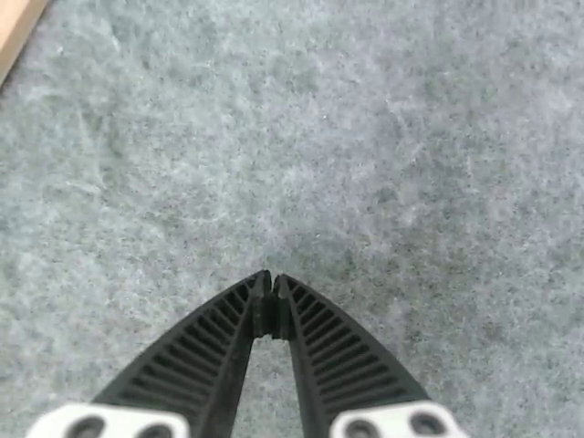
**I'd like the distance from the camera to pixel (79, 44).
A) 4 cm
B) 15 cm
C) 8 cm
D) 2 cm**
B)

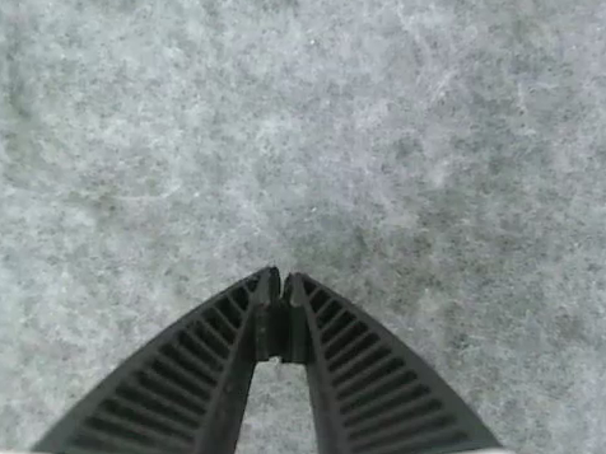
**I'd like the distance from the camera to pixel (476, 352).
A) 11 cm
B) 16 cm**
B)

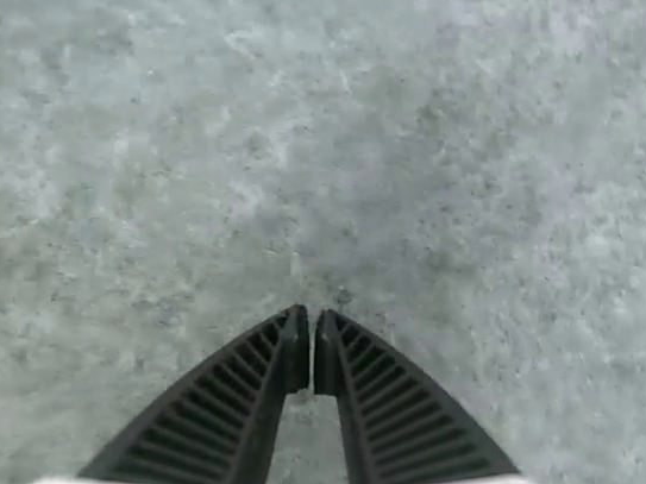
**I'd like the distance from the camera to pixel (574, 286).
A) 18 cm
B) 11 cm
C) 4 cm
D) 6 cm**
A)

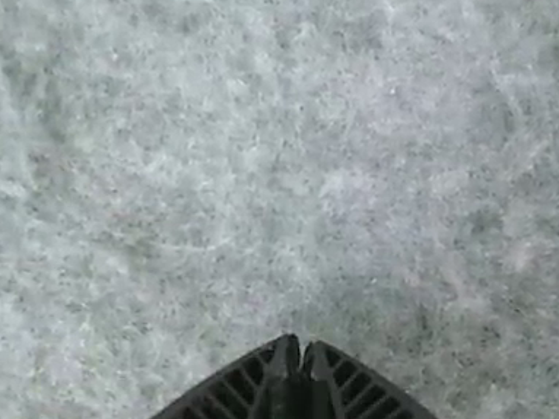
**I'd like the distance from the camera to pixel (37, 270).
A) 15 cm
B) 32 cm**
A)

